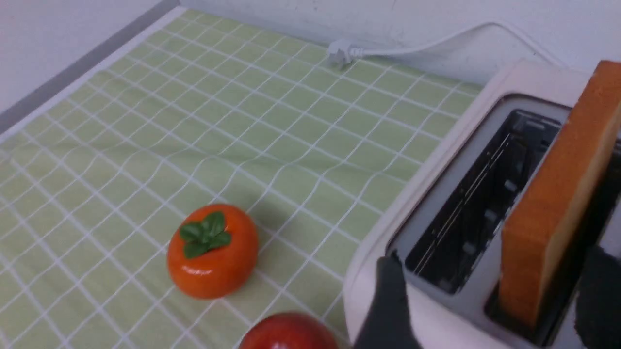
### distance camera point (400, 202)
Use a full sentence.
In camera coordinates, point (400, 202) has a depth of 25.8 cm.

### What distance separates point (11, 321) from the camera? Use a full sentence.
The range from the camera to point (11, 321) is 46.5 cm.

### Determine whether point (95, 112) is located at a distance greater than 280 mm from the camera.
yes

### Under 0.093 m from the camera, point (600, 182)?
no

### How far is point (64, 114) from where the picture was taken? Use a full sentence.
Point (64, 114) is at a depth of 71.9 cm.

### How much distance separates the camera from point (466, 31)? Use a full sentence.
Measured from the camera, point (466, 31) is 53.1 cm away.

